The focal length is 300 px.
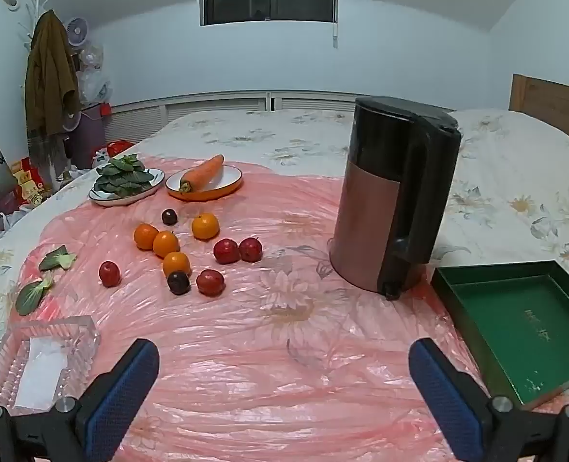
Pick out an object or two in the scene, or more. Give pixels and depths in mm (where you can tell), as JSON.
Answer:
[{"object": "green box lid", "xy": [530, 330], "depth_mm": 282}, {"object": "pink plastic sheet", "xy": [267, 365], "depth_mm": 260}, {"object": "carrot", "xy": [203, 175], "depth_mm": 609}, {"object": "clear glass tray", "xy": [36, 365]}]

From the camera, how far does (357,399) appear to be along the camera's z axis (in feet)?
0.72

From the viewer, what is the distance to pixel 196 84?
192.2cm

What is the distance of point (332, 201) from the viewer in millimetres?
562

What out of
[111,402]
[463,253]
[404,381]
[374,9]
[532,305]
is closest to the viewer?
[111,402]

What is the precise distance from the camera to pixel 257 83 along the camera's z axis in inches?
75.53

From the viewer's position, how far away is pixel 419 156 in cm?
28.2

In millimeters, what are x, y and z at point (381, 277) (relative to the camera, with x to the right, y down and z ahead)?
(126, 60, 370)

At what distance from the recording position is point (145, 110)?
79.61 inches

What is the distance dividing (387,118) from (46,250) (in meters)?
0.57

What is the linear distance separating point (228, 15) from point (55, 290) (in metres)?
2.11

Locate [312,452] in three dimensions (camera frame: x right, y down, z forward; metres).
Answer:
(0.022, 0.168, 0.181)

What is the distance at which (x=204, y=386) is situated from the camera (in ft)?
0.77

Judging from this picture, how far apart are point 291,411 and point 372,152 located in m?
0.28

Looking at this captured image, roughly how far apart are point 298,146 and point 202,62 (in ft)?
4.79

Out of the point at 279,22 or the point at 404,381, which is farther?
the point at 279,22

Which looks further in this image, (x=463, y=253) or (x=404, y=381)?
(x=463, y=253)

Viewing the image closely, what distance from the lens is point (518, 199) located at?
1.974ft
